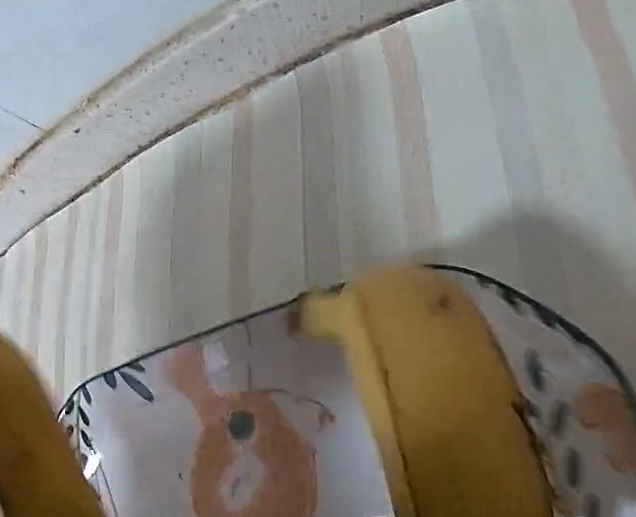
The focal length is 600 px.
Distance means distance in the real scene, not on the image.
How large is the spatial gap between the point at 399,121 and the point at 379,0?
6.6 cm

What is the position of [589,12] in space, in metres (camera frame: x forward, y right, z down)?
(0.213, 0.101, -0.105)

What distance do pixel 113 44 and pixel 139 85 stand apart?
0.027 m

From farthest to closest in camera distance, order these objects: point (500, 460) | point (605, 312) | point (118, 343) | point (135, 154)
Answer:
1. point (135, 154)
2. point (118, 343)
3. point (605, 312)
4. point (500, 460)

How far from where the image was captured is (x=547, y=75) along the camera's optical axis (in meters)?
0.212

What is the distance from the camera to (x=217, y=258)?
0.893 ft

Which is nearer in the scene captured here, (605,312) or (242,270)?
(605,312)

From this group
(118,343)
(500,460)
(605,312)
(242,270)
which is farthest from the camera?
(118,343)

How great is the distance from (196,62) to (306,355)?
0.540 feet

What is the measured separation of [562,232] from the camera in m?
0.187

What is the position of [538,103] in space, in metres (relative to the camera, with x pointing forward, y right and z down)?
(0.210, 0.078, -0.061)

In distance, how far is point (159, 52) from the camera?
287 mm

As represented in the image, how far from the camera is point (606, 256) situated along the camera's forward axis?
177mm

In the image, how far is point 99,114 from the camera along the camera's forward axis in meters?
0.310

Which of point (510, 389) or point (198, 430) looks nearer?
point (510, 389)

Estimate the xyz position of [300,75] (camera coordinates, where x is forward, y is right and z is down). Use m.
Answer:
(0.283, -0.012, -0.089)

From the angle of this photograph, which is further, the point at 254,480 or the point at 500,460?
the point at 254,480

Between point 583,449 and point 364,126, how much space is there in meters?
0.159

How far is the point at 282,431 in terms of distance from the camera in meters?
0.212

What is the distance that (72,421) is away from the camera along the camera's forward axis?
10.25 inches

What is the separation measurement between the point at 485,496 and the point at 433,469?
0.011m

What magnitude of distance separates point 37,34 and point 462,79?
0.207m

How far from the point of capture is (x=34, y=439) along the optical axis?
169mm
